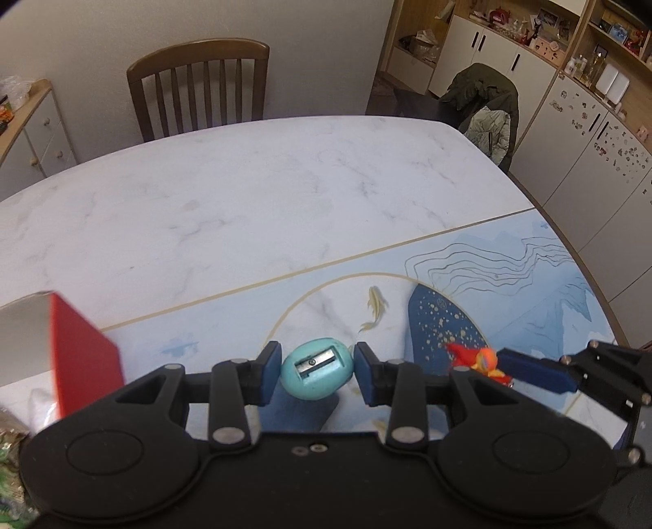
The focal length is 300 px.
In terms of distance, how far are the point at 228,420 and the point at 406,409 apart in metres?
0.045

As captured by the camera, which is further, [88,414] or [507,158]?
[507,158]

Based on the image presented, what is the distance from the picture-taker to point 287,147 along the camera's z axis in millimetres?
410

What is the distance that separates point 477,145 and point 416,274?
118.6cm

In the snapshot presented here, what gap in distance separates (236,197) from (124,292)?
0.168m

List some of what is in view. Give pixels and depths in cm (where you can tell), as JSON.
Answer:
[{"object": "jacket", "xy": [485, 110], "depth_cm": 103.3}, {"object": "white marble table", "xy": [245, 204], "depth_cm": 33.9}, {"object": "blue patterned mat", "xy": [530, 285], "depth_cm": 34.2}, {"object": "teal egg-shaped pencil sharpener", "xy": [316, 373], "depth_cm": 13.8}, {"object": "toy", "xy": [477, 360]}, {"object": "red box", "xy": [82, 358], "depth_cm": 15.2}]

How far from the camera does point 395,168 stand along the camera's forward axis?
1.381ft

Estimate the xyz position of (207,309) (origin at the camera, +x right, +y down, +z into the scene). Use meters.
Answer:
(-0.103, 0.029, 0.264)

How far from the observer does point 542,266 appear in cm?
36.7

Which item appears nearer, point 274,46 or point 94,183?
point 94,183

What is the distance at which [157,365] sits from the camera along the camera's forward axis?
9.01 inches

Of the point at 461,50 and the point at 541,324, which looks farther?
the point at 461,50

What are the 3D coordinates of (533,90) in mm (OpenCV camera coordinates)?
(1354, -1193, 1290)

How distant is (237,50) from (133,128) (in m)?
0.470

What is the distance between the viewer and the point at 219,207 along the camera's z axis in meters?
0.331

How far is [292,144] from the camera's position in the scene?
0.415 m

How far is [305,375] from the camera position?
0.138 m

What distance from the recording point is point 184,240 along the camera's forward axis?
0.301 meters
